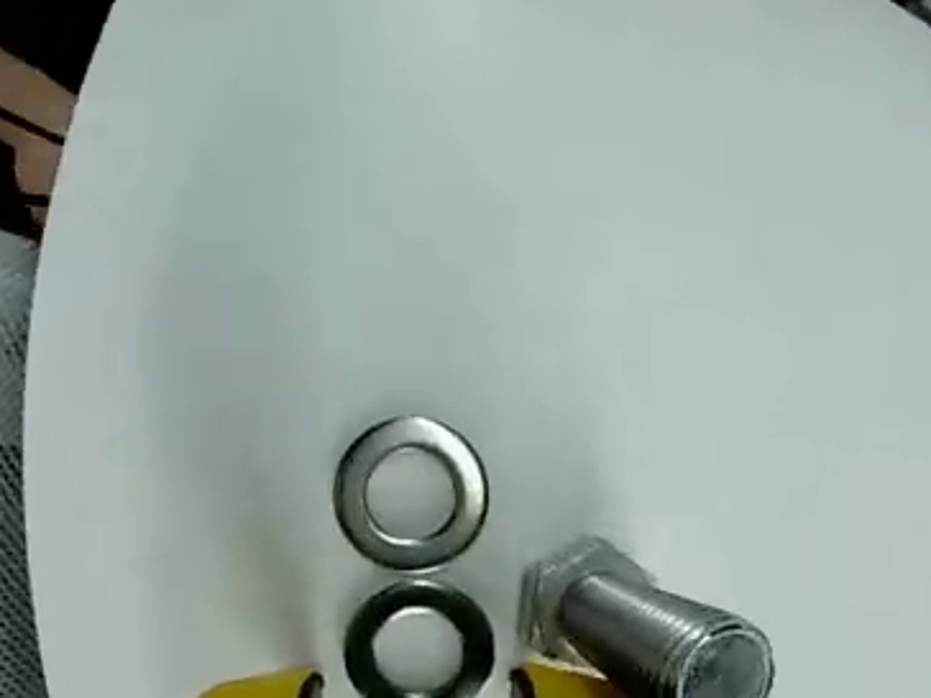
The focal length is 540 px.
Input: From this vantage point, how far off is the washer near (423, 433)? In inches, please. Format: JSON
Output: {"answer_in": 5.1}
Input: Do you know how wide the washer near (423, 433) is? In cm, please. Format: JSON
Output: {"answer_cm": 3.7}
